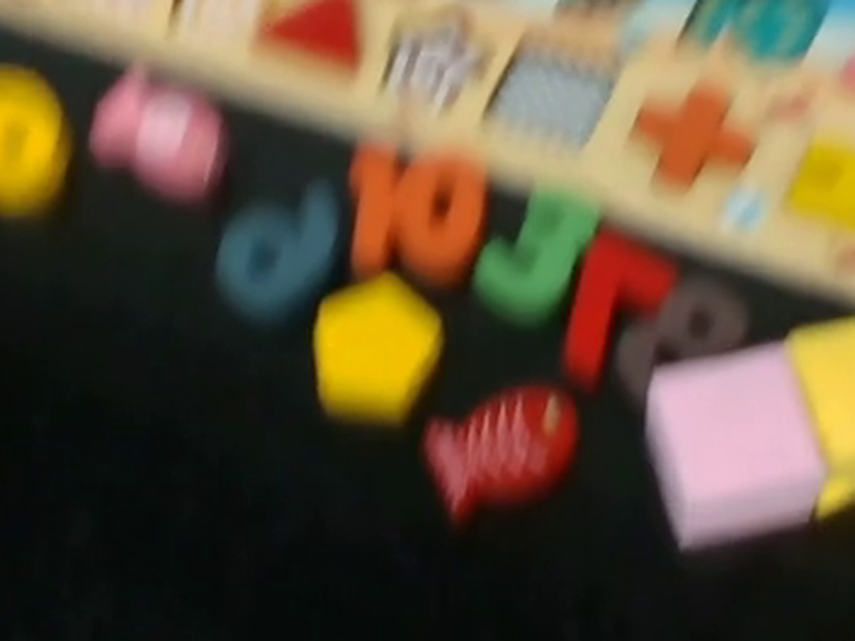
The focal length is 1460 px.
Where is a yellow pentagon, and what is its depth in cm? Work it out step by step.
Position in the image: (375, 328)
Edge pixels: (314, 348), (440, 348)
Span in pixels = 440 - 314 = 126 px
Physical span ~ 3.6 cm
Depth = focal length * physical span / span in pixels = 1460 * 3.6 / 126 = 41.7 cm
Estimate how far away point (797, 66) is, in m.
0.466
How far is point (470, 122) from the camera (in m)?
0.460
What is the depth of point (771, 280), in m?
0.434
